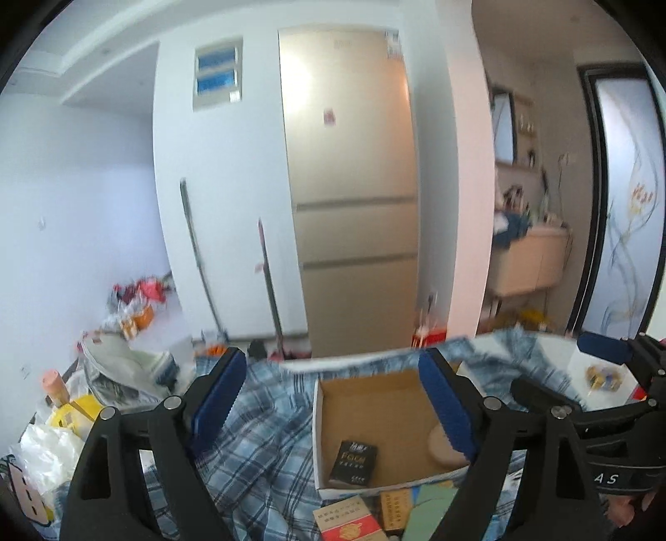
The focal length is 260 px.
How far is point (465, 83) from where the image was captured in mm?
851

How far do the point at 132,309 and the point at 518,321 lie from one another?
11.450 feet

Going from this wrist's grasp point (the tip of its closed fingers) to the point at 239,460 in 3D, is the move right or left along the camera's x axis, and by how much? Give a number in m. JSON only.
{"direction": "left", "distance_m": 0.118}

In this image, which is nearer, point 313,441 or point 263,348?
point 313,441

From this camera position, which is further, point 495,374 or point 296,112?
point 296,112

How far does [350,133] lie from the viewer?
34.50 inches

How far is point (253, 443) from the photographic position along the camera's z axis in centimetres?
27.7

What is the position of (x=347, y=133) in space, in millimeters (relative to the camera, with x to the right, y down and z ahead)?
(56, -570, 875)

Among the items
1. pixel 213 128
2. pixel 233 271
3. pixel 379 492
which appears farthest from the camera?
pixel 233 271

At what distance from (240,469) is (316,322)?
936mm

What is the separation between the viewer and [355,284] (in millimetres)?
1108

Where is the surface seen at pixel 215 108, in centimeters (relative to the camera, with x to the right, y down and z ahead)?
(-70.8, -103.9, 116.9)

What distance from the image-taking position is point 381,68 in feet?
2.52

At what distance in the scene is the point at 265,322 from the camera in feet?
5.67

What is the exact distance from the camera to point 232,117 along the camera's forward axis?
1.21 m

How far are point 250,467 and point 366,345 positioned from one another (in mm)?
1039

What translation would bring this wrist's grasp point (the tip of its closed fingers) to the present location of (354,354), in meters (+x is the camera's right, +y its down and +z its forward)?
(0.109, 0.336, 1.123)

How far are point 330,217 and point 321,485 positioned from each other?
91.7 cm

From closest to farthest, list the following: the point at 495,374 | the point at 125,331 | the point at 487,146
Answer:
the point at 495,374 → the point at 487,146 → the point at 125,331

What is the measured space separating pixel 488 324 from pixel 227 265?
193.2 centimetres

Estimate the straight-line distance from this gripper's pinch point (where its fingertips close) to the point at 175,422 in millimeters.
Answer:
86

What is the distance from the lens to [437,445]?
0.26 metres

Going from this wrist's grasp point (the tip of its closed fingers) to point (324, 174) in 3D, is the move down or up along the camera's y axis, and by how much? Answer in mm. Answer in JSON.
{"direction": "up", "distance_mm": 444}

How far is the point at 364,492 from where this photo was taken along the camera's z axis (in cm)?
20.8

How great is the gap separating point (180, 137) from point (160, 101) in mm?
359

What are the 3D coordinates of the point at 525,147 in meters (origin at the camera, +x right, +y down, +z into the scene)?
(1.498, -1.040, 1.367)
